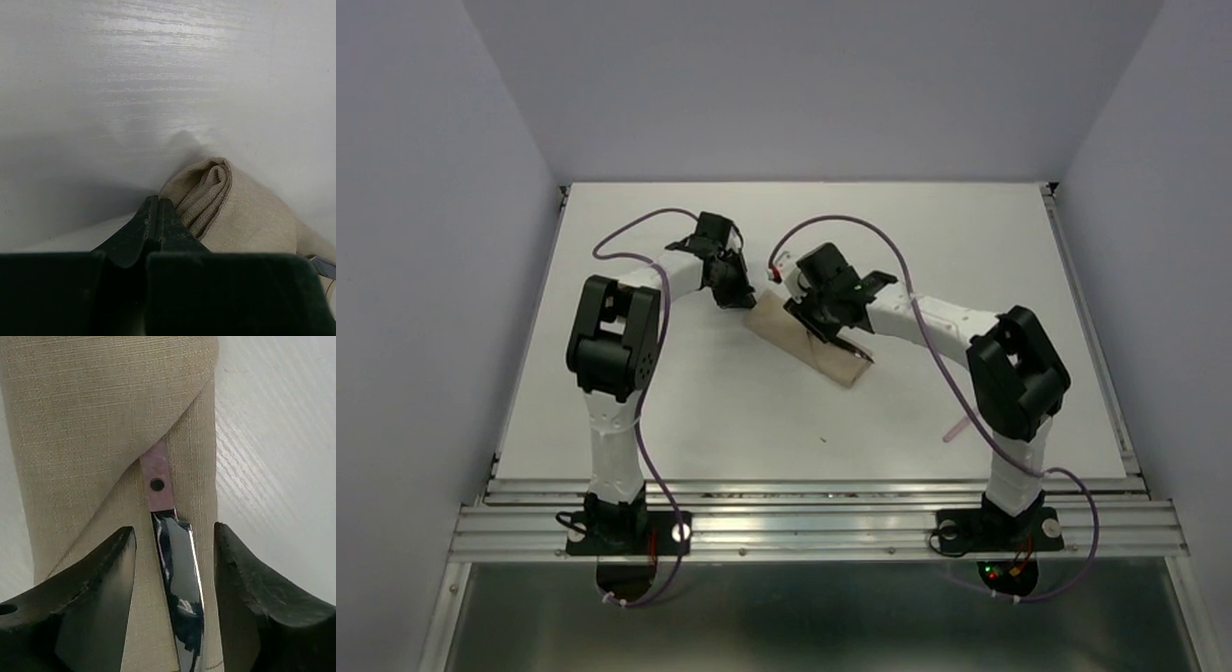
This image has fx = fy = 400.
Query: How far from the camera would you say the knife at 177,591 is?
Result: roughly 20 centimeters
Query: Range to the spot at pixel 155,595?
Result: roughly 20 centimeters
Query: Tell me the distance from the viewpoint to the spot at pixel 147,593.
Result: roughly 20 centimeters
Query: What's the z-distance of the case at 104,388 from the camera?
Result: roughly 16 centimeters
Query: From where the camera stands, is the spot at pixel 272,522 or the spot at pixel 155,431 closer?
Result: the spot at pixel 155,431
